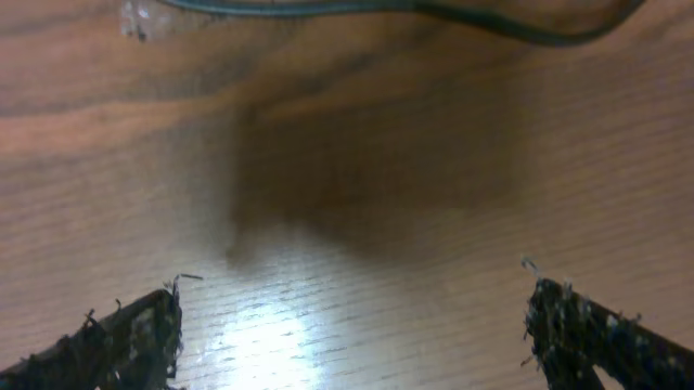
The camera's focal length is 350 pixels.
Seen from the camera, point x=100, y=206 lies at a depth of 13.1 centimeters.
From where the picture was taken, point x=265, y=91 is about 13.0 centimeters away.
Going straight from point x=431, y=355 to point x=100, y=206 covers 13.9 centimeters.
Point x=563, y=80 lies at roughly 13.3 centimeters from the camera.
